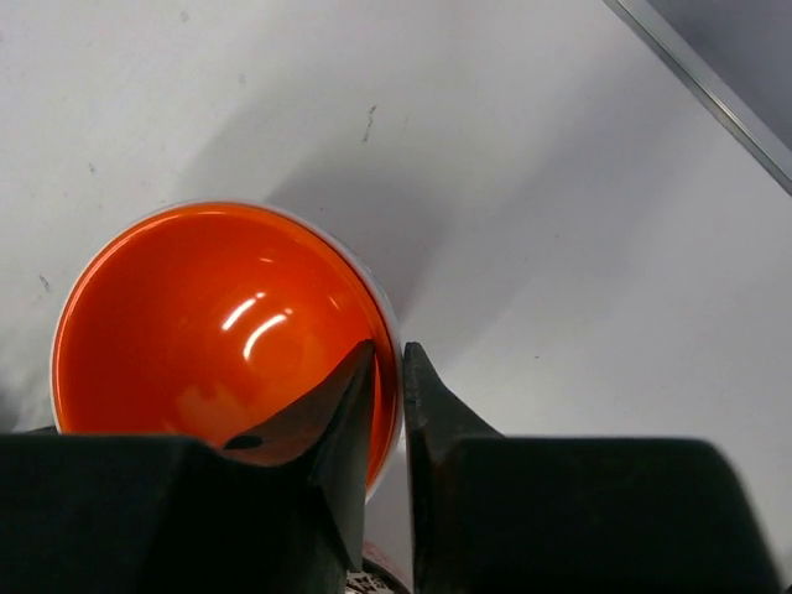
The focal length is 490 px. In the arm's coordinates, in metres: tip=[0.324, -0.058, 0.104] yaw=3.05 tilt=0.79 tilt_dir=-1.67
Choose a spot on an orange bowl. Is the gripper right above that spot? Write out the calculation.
Orange bowl: pixel (218, 308)
Spot straight below the gripper: (388, 354)
Error right in the picture ≈ -0.064 m
Error up in the picture ≈ 0.011 m
Picture right, in the arm's axes = (cos(yaw), sin(yaw)) = (cos(3.05), sin(3.05)) = (-0.996, 0.091)
Picture up, in the arm's axes = (-sin(yaw), cos(yaw)) = (-0.091, -0.996)
Move = error right × picture right + error up × picture up = -0.064 × (-0.996, 0.091) + 0.011 × (-0.091, -0.996) = (0.063, -0.017) m
New position = tip + move = (0.324, -0.058) + (0.063, -0.017) = (0.387, -0.075) m
Distance to move = √(0.063² + (-0.017)²) = 0.065 m
Lined up (within 0.02 m)? 0.065 ≥ 0.02, so no
